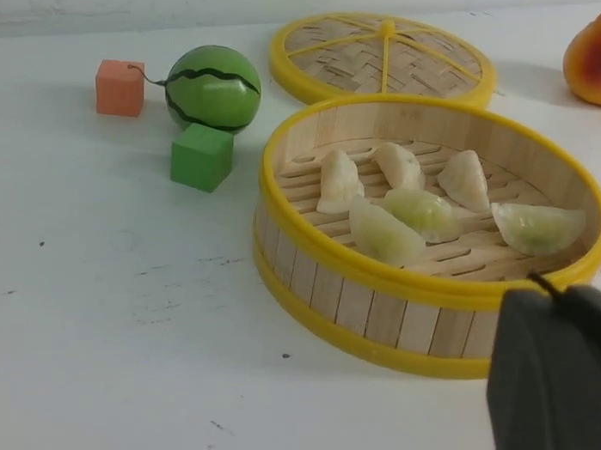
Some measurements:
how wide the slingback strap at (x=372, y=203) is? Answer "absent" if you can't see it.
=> absent
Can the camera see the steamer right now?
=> Yep
